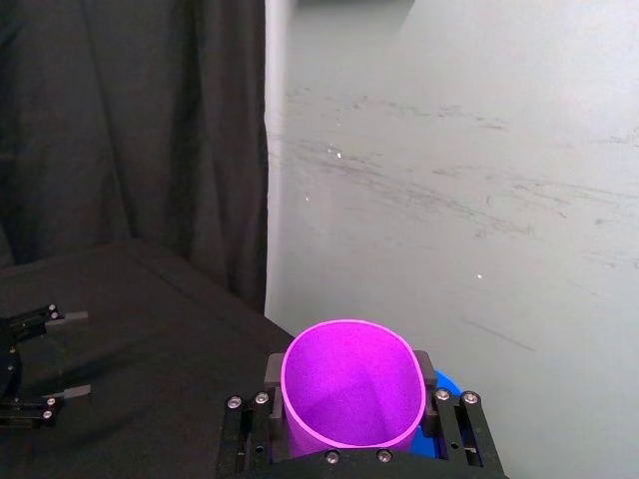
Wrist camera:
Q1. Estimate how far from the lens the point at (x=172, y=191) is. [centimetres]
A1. 82.3

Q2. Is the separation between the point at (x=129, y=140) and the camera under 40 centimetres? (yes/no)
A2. No

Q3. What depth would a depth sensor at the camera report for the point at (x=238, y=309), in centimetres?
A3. 59.8

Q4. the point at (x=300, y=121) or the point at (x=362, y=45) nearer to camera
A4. point at (x=362, y=45)

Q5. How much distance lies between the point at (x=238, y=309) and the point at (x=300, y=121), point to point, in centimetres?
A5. 43.9

